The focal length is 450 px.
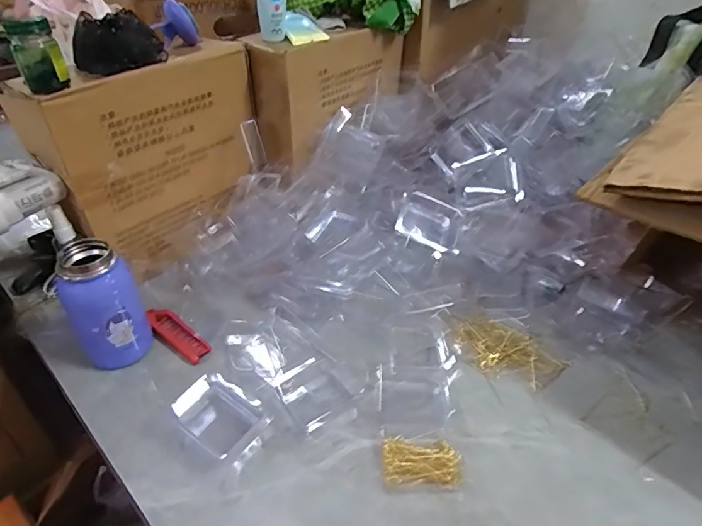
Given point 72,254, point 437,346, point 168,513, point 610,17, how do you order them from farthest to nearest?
1. point 610,17
2. point 437,346
3. point 72,254
4. point 168,513

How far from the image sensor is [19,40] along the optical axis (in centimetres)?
42.0

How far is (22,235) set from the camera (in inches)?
26.49

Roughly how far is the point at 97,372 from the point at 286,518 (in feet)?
0.911

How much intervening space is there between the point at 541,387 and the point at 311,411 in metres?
0.252

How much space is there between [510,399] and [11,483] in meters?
0.759

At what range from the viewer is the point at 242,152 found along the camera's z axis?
685 millimetres

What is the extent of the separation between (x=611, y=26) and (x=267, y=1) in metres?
0.654

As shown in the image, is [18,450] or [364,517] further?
[18,450]

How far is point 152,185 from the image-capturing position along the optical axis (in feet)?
1.914

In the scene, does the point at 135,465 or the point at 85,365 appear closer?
the point at 135,465

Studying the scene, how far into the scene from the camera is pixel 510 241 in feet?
2.206

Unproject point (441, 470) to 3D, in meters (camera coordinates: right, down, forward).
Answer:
(0.082, 0.191, 0.419)

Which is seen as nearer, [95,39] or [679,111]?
[95,39]

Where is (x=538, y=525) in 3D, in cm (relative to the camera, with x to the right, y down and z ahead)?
(15.8, 22.4, 39.4)

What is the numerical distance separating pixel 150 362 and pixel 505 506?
0.406 meters

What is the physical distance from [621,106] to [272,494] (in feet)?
2.616

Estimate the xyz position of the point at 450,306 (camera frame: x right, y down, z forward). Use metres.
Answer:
(0.128, 0.056, 0.592)

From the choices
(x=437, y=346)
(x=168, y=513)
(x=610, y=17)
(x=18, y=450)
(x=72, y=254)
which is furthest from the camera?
(x=610, y=17)

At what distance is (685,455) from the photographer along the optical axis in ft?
1.480

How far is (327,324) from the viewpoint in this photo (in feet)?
1.853

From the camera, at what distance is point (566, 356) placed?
541 mm

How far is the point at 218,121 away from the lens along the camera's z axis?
632mm
